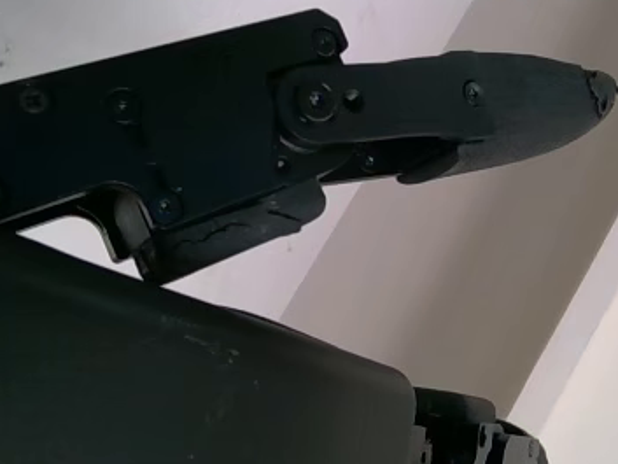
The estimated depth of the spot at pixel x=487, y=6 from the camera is 0.910 meters.
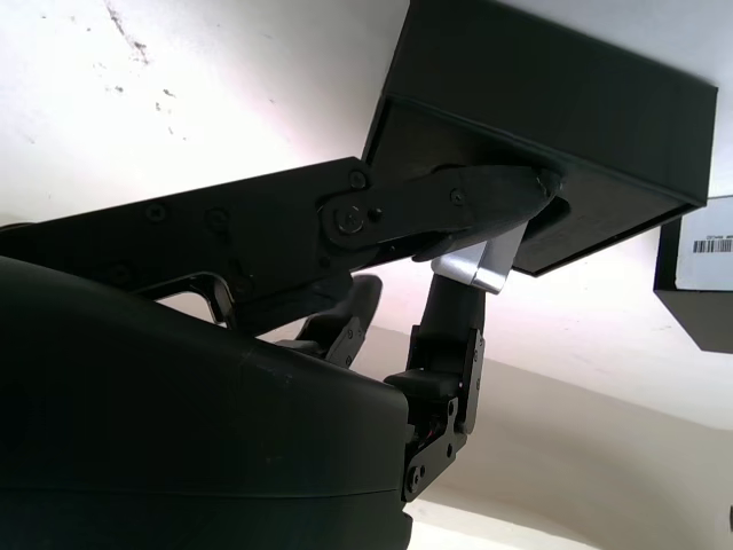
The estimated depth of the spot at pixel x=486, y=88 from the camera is 0.120 meters.
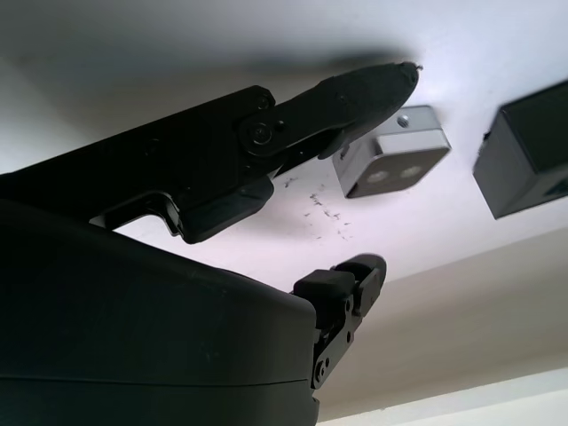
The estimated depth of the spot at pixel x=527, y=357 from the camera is 0.819 meters.
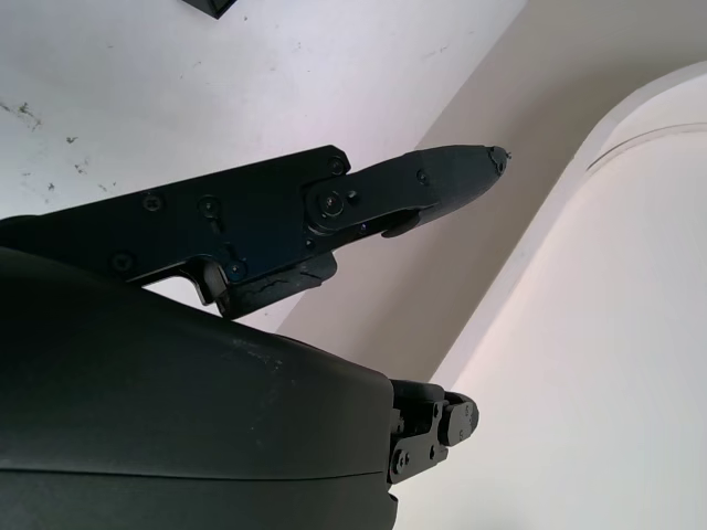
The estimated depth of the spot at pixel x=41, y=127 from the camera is 0.232 meters.
